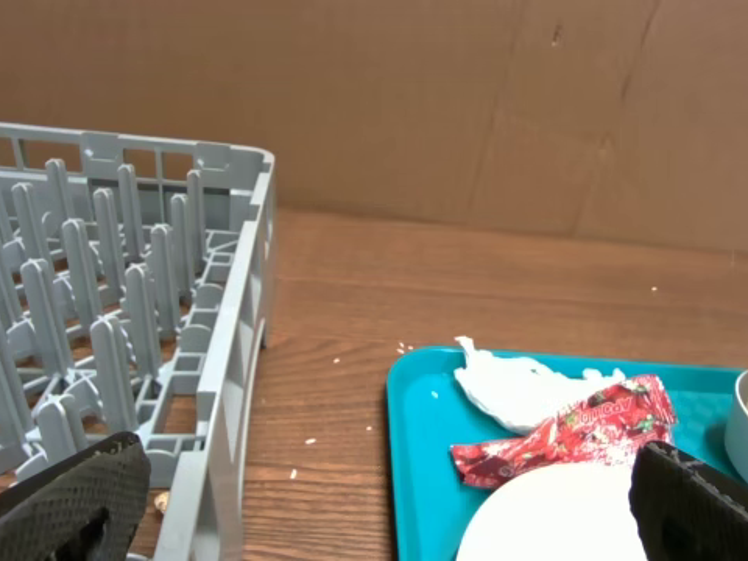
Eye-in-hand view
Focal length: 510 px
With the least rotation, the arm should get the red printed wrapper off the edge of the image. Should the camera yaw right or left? Left
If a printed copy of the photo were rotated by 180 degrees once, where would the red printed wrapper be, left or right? Left
